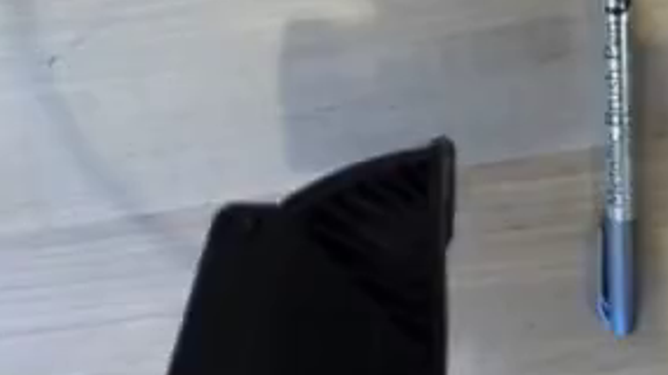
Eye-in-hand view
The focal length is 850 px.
Operator: Checking: how far is the spot at pixel (329, 80) from my camera right now in mm? Just the number.
Robot: 294
Operator: how far between the spot at pixel (329, 80) and the spot at pixel (343, 153)
In mm, please. Just the number.
Robot: 26
Operator: Guess how far the spot at pixel (8, 366) is from the lens. In mm, please. Just the number.
Robot: 337
